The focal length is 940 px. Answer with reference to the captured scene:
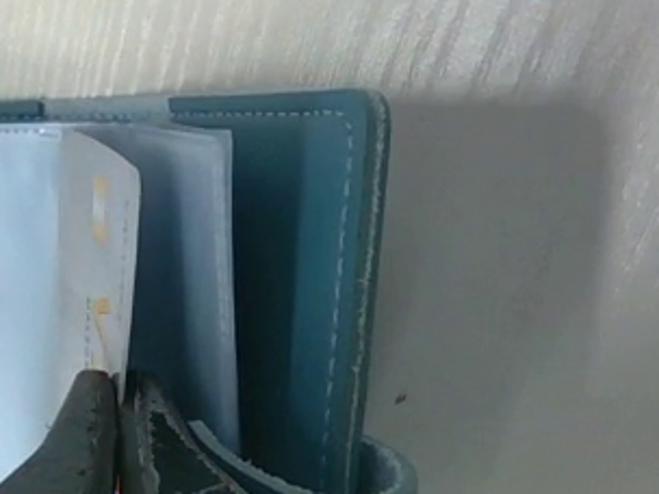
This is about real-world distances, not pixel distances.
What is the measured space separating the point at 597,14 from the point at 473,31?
0.055ft

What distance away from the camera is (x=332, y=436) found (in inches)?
5.94

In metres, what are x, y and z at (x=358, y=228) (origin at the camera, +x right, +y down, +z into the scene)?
(0.004, -0.003, 0.148)

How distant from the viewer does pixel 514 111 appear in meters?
0.14

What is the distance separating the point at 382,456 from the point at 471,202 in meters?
0.04

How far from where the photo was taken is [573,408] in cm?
14.7

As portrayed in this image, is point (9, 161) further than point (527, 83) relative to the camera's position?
Yes

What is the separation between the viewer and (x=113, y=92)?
0.574 ft

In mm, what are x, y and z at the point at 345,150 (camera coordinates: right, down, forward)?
(2, -15, 148)

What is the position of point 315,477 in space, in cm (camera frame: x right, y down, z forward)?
(-0.3, 3.7, 15.2)

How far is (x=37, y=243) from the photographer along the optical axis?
0.17 metres

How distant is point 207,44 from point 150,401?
0.07m

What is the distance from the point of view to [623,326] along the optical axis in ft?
0.47

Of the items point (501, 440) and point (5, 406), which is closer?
point (501, 440)

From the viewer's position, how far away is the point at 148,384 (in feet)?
0.43

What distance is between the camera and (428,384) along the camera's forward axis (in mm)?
156

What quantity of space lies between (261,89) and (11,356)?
74mm

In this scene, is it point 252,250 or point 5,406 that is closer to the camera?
point 252,250

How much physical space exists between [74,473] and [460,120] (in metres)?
0.08

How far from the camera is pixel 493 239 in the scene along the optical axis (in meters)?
0.15

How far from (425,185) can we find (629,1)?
37 millimetres
